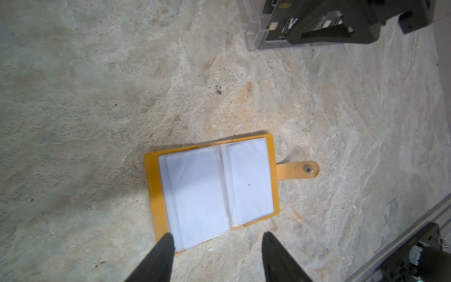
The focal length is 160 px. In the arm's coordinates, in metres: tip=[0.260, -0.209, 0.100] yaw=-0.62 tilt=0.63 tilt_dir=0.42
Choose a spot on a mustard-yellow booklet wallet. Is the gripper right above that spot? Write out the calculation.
Mustard-yellow booklet wallet: at (213, 190)
Where the gripper would land: (193, 202)
Error right in the picture ≈ 0.023 m
Error up in the picture ≈ 0.010 m
Picture right, in the arm's axes = (cos(yaw), sin(yaw)) = (cos(-0.62), sin(-0.62)) = (0.814, -0.581)
Picture up, in the arm's axes = (-sin(yaw), cos(yaw)) = (0.581, 0.814)
Move = error right × picture right + error up × picture up = 0.023 × (0.814, -0.581) + 0.010 × (0.581, 0.814) = (0.025, -0.005) m
New position = tip + move = (0.260, -0.209) + (0.025, -0.005) = (0.285, -0.214) m
Length of the move = √(0.025² + (-0.005)²) = 0.025 m
Lined up (within 0.02 m)? 0.025 ≥ 0.02, so no
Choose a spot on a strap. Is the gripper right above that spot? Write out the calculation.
Strap: at (292, 170)
Where the gripper would land: (193, 202)
Error right in the picture ≈ 0.130 m
Error up in the picture ≈ 0.029 m
Picture right, in the arm's axes = (cos(yaw), sin(yaw)) = (cos(-0.62), sin(-0.62)) = (0.814, -0.581)
Picture up, in the arm's axes = (-sin(yaw), cos(yaw)) = (0.581, 0.814)
Move = error right × picture right + error up × picture up = 0.130 × (0.814, -0.581) + 0.029 × (0.581, 0.814) = (0.123, -0.052) m
New position = tip + move = (0.260, -0.209) + (0.123, -0.052) = (0.383, -0.261) m
Length of the move = √(0.123² + (-0.052)²) = 0.134 m
Lined up (within 0.02 m)? 0.134 ≥ 0.02, so no
